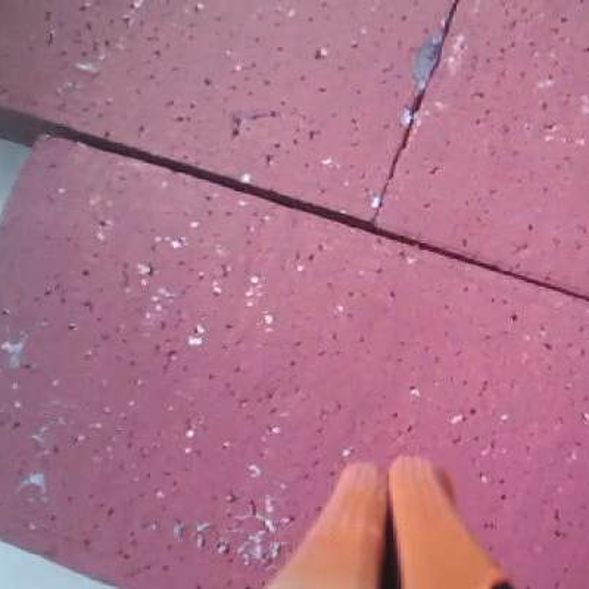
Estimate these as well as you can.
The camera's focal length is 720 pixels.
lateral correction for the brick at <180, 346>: left
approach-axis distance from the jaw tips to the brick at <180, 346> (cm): 9.6
